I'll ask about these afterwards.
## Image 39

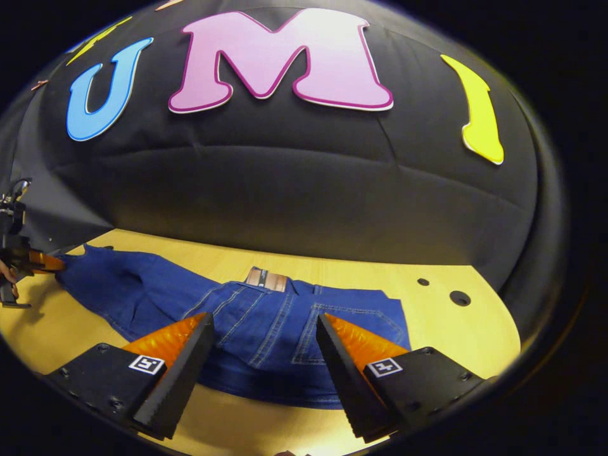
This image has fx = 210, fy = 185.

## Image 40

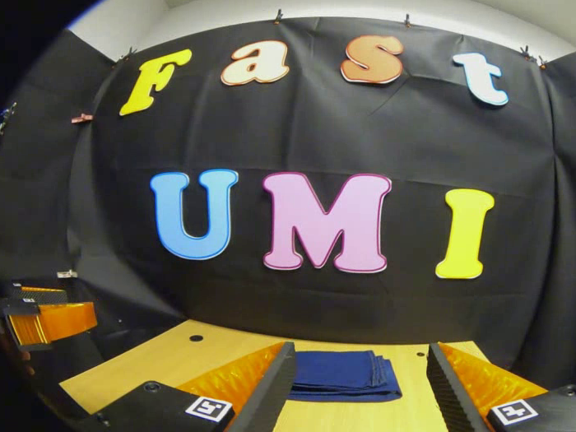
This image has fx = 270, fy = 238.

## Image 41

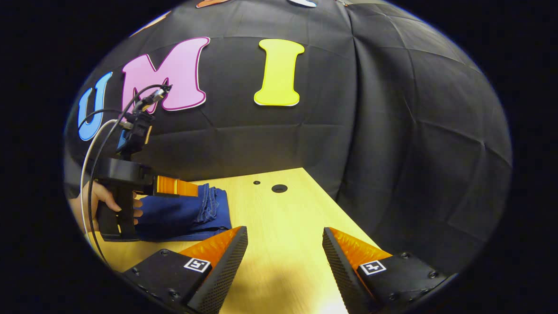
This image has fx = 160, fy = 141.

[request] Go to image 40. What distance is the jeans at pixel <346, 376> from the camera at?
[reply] Depth: 54.7cm.
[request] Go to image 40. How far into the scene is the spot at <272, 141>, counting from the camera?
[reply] It's about 76.9cm away.
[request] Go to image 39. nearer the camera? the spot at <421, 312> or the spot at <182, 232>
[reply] It's the spot at <421, 312>.
